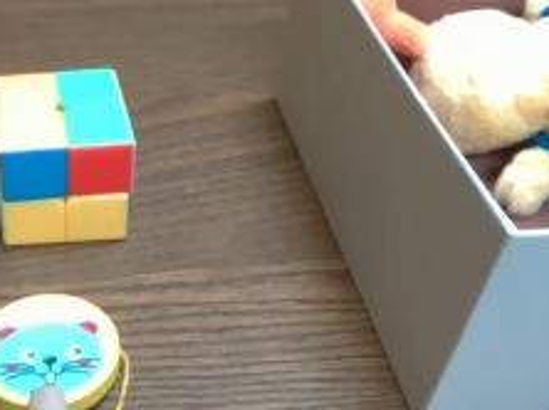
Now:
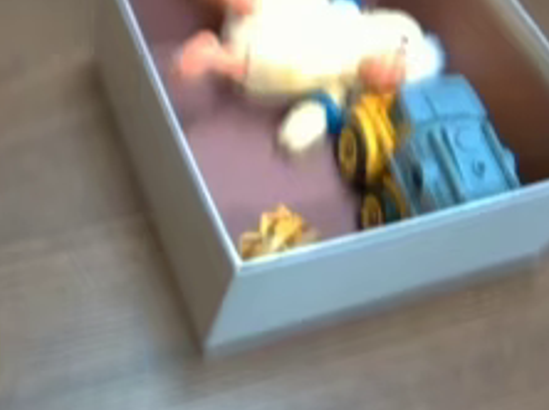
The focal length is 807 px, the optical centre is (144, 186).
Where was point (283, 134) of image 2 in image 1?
[505, 184]
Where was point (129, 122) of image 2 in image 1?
[322, 144]
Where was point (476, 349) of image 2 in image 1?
out of view
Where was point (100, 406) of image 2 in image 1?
out of view
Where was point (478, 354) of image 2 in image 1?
out of view
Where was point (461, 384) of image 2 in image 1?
out of view
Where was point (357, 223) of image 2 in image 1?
out of view
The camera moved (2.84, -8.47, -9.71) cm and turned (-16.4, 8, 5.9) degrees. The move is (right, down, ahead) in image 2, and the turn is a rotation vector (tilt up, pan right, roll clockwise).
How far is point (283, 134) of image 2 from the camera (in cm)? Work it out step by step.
In image 1: (505, 184)
Lens distortion: small
With the camera's turn undone = (505, 184) rotated by (16.4, -8, -5.9) degrees = (376, -79)
Parallax in y = -79 - 134 = -213 px
Pixels from centre = -79 - 186 = -265 px
Depth = (focal length · move down - pixels from centre · move ahead) / parallax = (807 · (-8.47) - (-265) · (-9.71)) / (-213) = (-6835.29 - 2573.15) / (-213) = -9408.44 / (-213) = 44.2 cm
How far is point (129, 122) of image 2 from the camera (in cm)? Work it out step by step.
In image 1: (322, 144)
Lens distortion: small
With the camera's turn undone = (322, 144) rotated by (16.4, -8, -5.9) degrees = (196, -108)
Parallax in y = -108 - 122 = -230 px
Pixels from centre = -108 - 186 = -294 px
Depth = (focal length · move down - pixels from centre · move ahead) / parallax = (807 · (-8.47) - (-294) · (-9.71)) / (-230) = (-6835.29 - 2854.74) / (-230) = -9690.03 / (-230) = 42.1 cm
